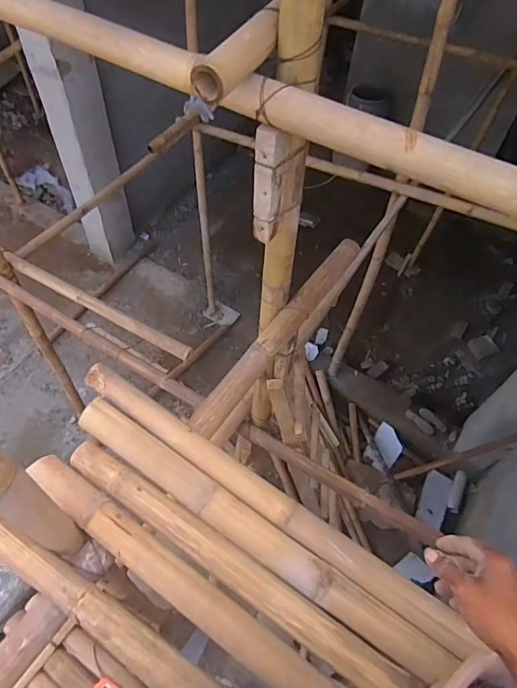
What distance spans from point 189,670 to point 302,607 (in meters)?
0.193

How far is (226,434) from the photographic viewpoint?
163.7 centimetres

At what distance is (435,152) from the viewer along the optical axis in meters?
0.631

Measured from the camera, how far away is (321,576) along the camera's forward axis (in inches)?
31.28

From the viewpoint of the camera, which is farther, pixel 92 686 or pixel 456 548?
pixel 92 686

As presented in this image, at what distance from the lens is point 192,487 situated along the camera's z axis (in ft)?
2.769

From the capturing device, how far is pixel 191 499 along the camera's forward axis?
0.841 meters

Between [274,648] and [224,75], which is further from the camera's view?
[274,648]

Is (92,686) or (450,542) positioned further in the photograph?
(92,686)

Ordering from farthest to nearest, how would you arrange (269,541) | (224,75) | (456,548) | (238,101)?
(269,541)
(238,101)
(224,75)
(456,548)

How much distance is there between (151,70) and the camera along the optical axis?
74.3cm

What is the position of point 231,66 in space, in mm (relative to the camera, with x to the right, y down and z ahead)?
(-36, -366, 619)

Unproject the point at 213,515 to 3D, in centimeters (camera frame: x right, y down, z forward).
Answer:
(-8.0, 29.8, 83.5)

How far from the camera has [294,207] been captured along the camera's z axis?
906 mm

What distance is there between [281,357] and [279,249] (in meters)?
0.412

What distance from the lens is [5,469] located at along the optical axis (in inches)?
21.81

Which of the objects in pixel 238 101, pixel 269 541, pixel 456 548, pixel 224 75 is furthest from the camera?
pixel 269 541

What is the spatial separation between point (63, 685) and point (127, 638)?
74.4 cm

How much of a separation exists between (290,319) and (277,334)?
0.049m

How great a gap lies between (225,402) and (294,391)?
676mm

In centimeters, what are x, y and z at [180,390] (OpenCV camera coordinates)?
(-29.8, 17.6, 179.7)

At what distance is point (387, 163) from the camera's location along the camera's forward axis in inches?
26.20

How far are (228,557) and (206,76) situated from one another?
73.8 centimetres
